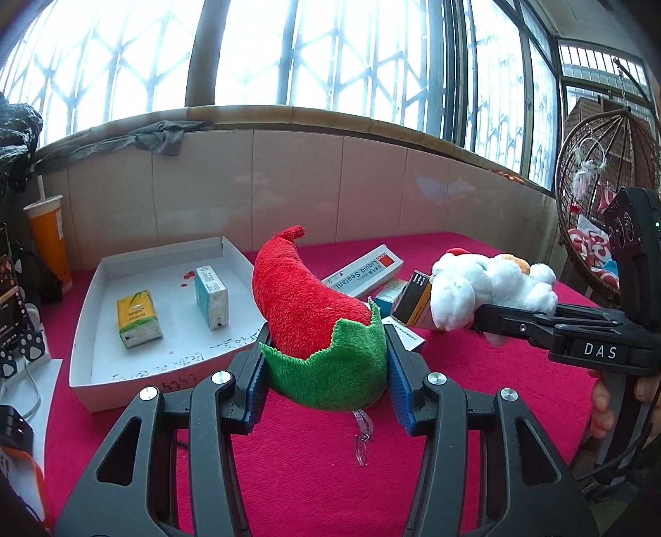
**Quick one: depth of the spot at pixel (x=322, y=203) (centimetres)?**
54.8cm

**Quick one: depth of the spot at pixel (x=150, y=102) (centimetres)?**
43.0cm

**Quick one: depth of the spot at pixel (x=471, y=464) (centimetres)?**
14.0cm

**Quick one: depth of the spot at pixel (x=336, y=289) (centimetres)?**
31.0cm

